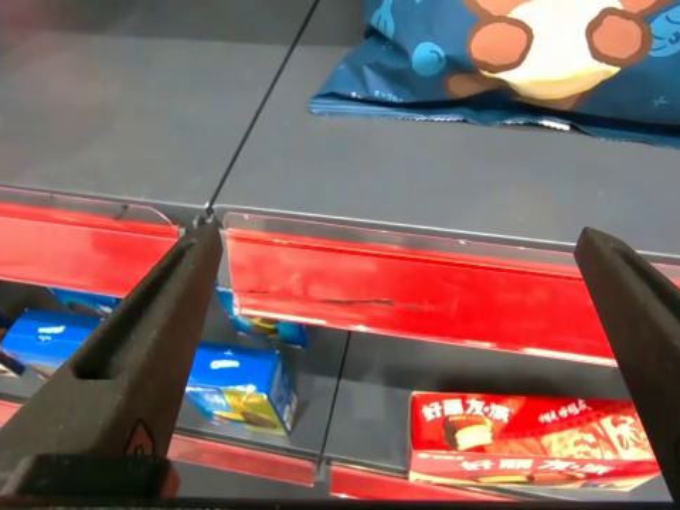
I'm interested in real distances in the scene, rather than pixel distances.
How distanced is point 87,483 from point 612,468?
0.478 m

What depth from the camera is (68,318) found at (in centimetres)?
52.8

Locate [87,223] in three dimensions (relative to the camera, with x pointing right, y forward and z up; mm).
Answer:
(-111, 210, 14)

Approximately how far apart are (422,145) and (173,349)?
150 millimetres

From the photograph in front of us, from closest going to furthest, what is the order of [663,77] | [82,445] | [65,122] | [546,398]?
[82,445] → [663,77] → [65,122] → [546,398]

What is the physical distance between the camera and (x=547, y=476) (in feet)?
1.430

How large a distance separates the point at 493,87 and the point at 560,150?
41 mm

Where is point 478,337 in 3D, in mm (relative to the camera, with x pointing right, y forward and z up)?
(58, 189, -35)

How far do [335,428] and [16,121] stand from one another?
412mm

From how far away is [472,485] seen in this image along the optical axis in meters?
0.469

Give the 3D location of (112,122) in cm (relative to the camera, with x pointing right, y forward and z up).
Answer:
(-11.6, 24.3, 6.8)

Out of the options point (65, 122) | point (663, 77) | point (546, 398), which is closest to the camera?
point (663, 77)

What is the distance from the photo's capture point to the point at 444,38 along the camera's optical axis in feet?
0.597

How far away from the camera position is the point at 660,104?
17.6cm

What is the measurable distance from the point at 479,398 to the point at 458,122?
1.011ft

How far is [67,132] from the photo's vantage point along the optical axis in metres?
0.242

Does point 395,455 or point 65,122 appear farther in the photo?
point 395,455

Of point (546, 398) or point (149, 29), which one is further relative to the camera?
point (546, 398)

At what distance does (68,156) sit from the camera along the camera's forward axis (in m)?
0.232

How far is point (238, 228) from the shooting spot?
0.647ft

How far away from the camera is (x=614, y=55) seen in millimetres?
166

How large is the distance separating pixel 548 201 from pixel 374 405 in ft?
1.312

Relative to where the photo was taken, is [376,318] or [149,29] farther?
[149,29]
